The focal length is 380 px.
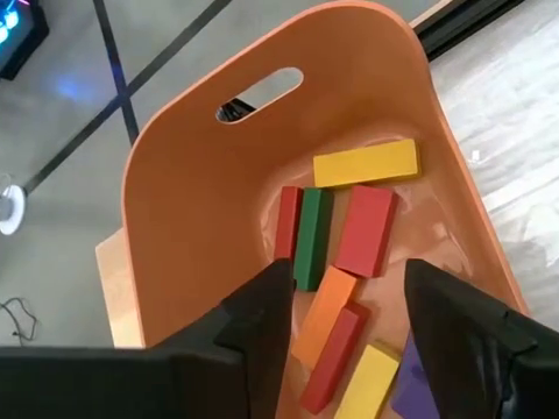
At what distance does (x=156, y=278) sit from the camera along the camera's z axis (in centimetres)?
23.0

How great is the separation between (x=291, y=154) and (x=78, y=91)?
2128 millimetres

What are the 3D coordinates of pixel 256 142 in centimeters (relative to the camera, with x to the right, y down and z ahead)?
(-1.5, -4.7, 26.9)

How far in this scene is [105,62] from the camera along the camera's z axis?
1.940 metres

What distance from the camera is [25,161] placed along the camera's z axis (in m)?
2.242

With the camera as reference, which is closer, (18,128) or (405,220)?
(405,220)

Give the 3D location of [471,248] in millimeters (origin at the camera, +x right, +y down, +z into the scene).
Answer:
(122, 25, 231)

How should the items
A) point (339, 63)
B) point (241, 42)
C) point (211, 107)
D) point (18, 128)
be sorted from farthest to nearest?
point (18, 128) > point (241, 42) > point (211, 107) > point (339, 63)

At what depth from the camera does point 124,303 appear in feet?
1.316

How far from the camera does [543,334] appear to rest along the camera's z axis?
0.196 ft

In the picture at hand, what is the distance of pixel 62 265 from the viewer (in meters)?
1.909

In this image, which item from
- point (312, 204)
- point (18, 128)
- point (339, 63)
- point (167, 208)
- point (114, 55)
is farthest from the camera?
point (18, 128)

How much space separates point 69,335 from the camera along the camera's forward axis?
1809 millimetres

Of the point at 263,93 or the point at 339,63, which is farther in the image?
the point at 263,93

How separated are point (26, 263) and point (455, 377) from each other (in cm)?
246.3

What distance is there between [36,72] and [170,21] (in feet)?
3.678

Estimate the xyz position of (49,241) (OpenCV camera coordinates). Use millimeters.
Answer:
(-1173, 165, 1994)

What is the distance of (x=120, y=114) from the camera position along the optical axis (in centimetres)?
181.4

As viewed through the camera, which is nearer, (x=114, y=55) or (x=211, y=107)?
(x=211, y=107)

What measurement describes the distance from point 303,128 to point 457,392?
21.5 cm

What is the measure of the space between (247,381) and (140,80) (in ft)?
6.291

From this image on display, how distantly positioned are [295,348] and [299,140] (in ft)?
0.505

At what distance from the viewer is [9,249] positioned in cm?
219.8
